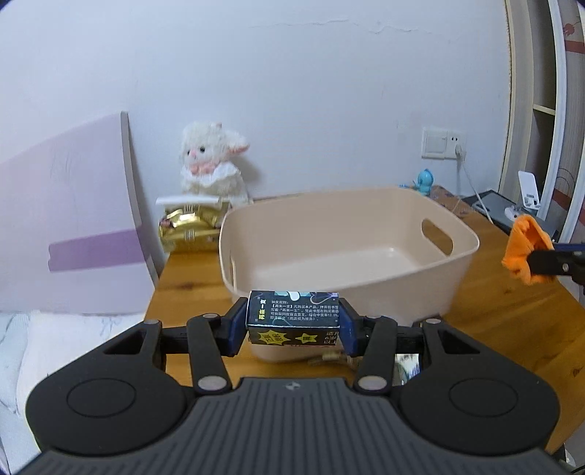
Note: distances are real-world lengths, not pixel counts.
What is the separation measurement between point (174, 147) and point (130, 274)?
1.150 feet

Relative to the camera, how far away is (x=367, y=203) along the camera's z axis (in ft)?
1.389

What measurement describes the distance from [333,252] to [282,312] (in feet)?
1.061

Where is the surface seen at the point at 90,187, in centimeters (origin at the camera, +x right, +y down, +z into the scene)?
(-50.9, -12.5, 53.8)

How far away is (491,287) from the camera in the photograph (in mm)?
357

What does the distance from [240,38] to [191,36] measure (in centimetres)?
12.0

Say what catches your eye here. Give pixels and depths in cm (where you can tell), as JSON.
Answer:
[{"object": "wooden table", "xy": [512, 314], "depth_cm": 30.1}, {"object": "small box", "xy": [294, 317], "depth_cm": 13.4}, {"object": "beige plastic basket", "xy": [366, 281]}]

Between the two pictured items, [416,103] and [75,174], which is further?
[416,103]

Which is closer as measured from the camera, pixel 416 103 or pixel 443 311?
pixel 443 311

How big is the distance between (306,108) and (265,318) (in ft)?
1.964

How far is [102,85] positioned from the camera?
0.483 metres

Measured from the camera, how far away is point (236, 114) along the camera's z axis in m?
0.595

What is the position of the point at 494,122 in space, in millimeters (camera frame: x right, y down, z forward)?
(675, -388, 675)

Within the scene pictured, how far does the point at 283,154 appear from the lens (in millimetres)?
663

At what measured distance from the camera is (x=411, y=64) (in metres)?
0.574

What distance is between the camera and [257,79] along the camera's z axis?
560 mm

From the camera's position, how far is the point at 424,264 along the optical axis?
39.4 cm

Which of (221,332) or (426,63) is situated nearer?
(221,332)
